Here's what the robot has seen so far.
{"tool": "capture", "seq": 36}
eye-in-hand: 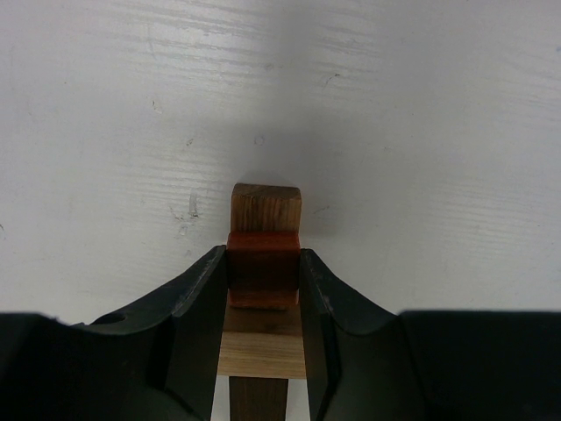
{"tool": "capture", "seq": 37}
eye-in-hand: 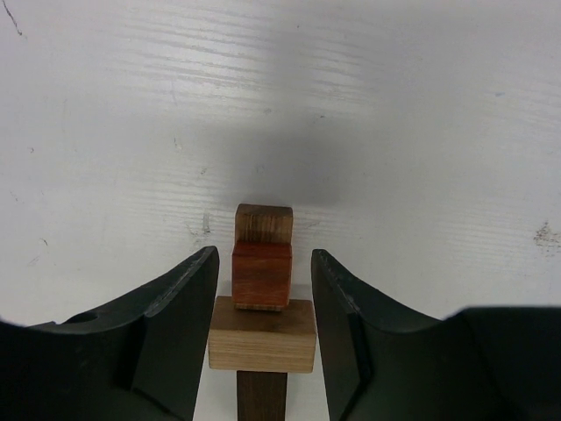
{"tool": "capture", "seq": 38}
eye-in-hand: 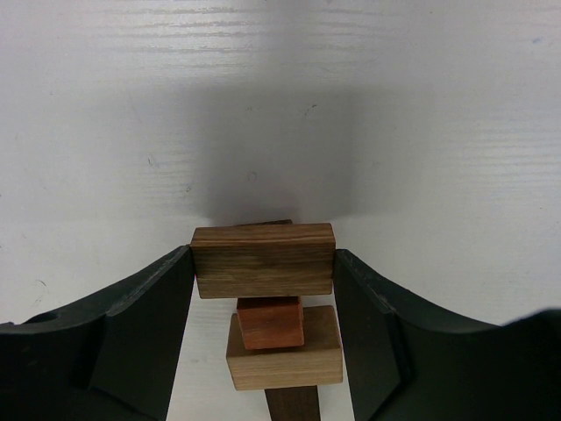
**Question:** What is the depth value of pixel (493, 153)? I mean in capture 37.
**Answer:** 17.6 cm.

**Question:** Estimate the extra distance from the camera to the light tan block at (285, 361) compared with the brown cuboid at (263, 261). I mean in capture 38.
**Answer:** 3.4 cm.

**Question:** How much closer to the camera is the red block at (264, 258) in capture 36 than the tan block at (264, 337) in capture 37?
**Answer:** 4.5 cm.

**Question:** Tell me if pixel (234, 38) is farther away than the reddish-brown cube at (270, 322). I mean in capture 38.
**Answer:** No.

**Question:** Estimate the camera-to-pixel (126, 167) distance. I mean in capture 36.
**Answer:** 15.2 cm.

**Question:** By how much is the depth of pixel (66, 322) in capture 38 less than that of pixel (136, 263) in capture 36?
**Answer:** 10.5 cm.

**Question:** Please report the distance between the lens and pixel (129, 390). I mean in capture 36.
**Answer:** 5.6 cm.

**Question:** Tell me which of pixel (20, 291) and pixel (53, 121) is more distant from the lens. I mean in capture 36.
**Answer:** Pixel (20, 291).

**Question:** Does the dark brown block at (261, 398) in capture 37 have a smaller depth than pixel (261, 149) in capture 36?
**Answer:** No.

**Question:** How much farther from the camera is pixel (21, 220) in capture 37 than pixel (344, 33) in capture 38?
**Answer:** 6.8 cm.

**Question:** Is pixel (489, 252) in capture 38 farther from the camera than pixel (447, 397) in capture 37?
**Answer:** Yes.

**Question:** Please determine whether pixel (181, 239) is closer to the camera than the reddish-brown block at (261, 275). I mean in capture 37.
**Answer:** No.

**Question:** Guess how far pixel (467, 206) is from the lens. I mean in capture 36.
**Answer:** 15.9 cm.

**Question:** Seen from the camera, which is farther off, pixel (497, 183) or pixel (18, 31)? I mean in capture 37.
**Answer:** Pixel (497, 183).

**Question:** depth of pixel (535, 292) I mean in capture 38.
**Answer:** 19.0 cm.

